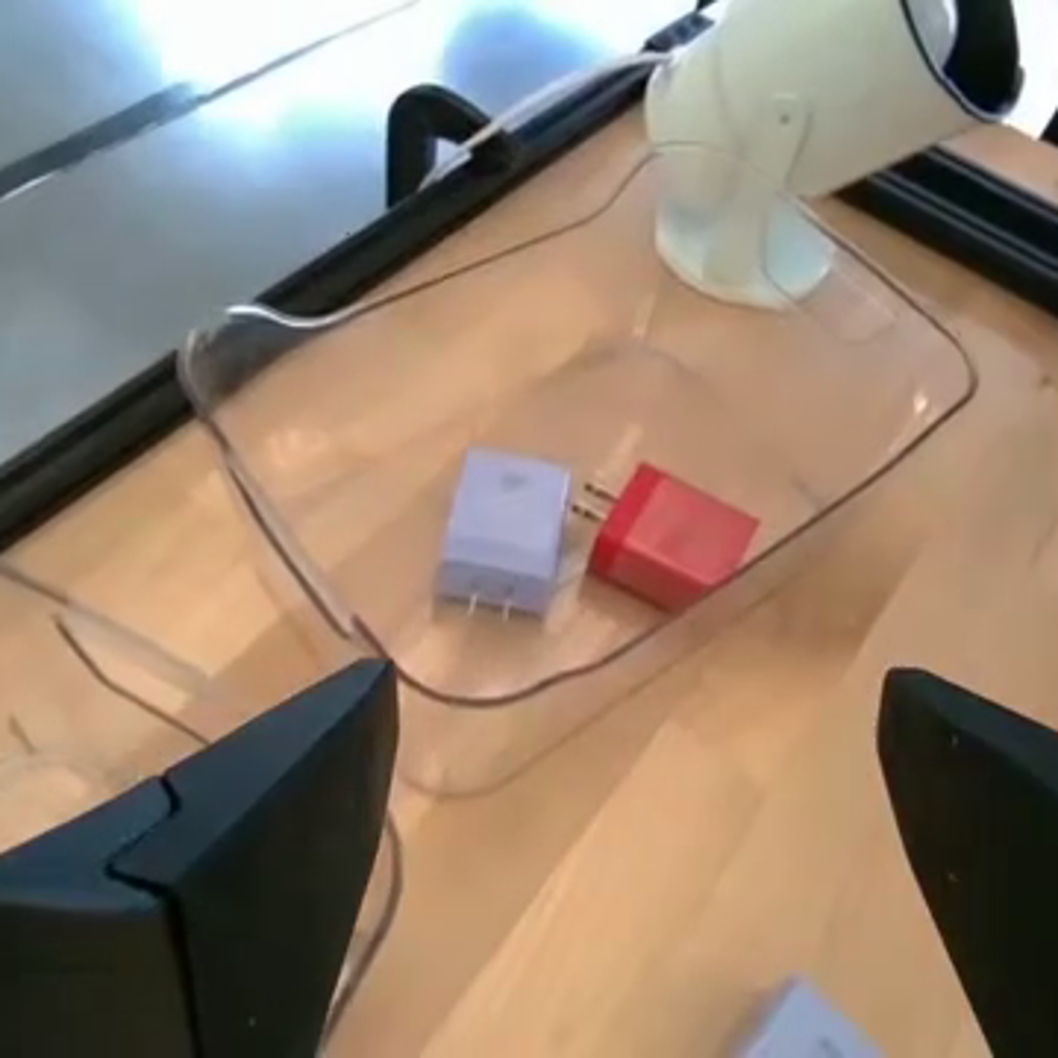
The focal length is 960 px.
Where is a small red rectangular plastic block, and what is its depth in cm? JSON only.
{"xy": [677, 533], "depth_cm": 38.7}
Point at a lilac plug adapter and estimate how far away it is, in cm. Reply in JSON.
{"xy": [501, 548], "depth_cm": 36.9}
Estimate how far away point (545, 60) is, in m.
2.24
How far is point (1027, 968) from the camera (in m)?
0.08
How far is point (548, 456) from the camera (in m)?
0.43
